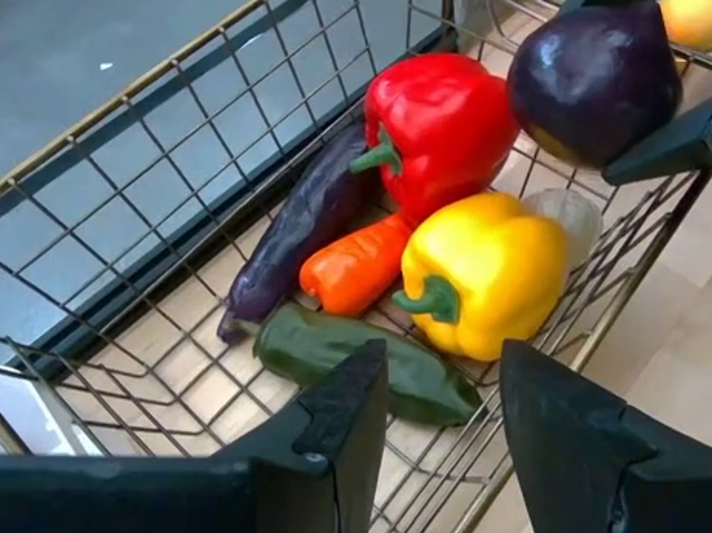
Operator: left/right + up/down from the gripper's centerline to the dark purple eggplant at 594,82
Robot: right 6.0 cm; up 6.2 cm
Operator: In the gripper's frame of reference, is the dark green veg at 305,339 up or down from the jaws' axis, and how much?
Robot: down 5.9 cm
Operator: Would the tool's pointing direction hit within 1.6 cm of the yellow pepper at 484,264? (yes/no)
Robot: no
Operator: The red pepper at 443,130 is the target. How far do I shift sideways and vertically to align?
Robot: right 1.3 cm; up 4.2 cm
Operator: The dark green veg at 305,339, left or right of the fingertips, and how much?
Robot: left 5.6 cm
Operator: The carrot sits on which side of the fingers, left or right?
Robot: left
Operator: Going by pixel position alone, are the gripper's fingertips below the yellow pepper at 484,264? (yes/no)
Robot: yes
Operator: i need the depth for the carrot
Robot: 26.9 cm
